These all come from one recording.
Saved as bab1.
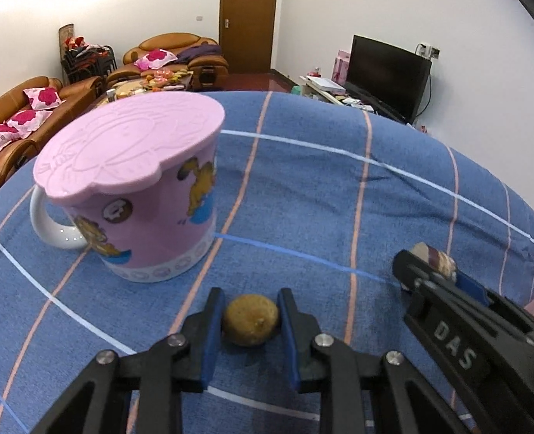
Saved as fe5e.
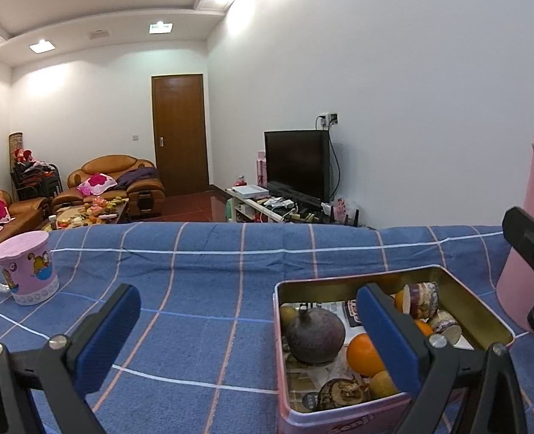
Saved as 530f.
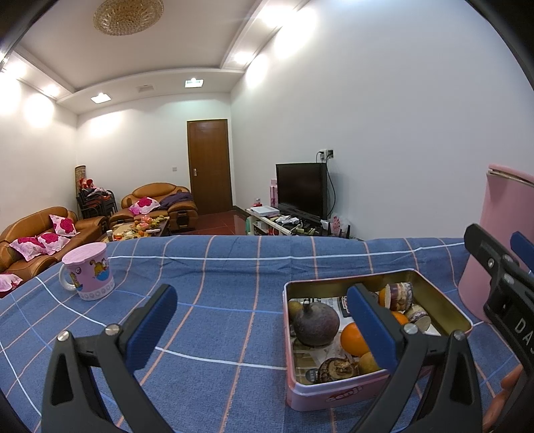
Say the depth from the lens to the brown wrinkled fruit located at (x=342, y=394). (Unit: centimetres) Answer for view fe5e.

14.3

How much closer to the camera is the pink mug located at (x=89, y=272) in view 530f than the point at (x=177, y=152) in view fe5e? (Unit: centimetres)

390.1

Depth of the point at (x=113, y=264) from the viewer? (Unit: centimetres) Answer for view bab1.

10.7

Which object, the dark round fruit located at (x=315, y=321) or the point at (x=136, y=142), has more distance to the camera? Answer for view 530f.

point at (x=136, y=142)

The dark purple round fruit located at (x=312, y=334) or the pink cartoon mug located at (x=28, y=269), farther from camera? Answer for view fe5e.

pink cartoon mug

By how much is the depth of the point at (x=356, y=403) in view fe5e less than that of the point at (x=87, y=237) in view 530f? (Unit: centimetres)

189.9

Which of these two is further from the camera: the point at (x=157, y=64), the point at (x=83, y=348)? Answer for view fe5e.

point at (x=157, y=64)

